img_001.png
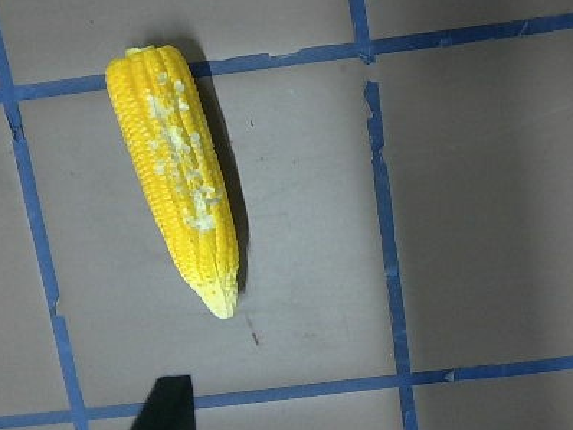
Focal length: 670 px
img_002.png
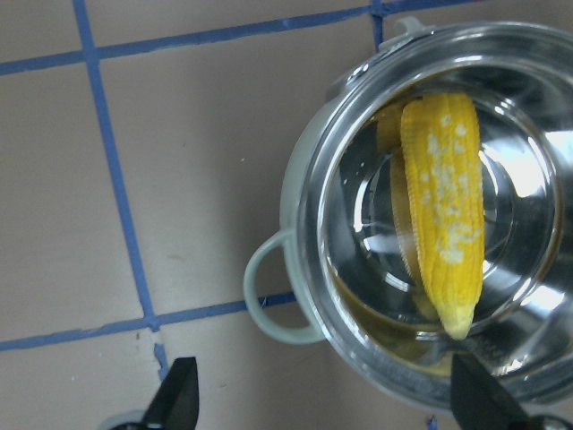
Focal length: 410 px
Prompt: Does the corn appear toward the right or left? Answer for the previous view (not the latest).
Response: left

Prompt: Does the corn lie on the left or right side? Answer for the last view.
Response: right

